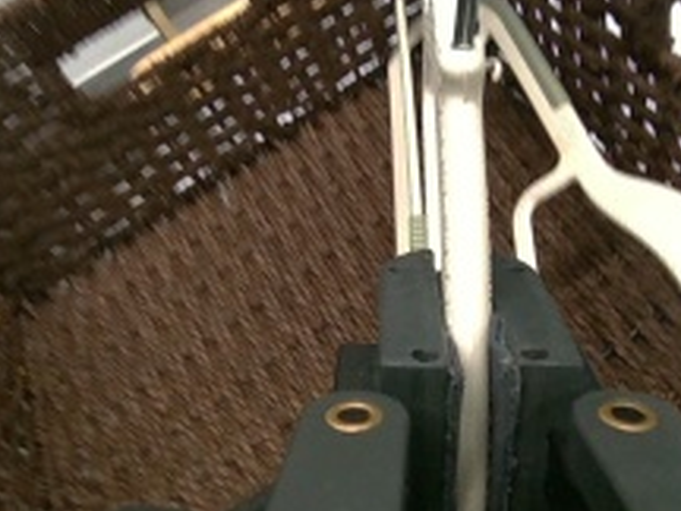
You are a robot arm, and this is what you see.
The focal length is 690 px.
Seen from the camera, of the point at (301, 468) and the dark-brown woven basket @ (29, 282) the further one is the dark-brown woven basket @ (29, 282).
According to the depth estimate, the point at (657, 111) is 22.0 cm from the camera.
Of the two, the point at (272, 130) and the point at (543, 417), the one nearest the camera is the point at (543, 417).
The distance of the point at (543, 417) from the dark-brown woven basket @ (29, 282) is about 29.7 cm.
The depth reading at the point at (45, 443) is 28.5 cm.
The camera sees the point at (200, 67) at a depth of 29.9 cm.
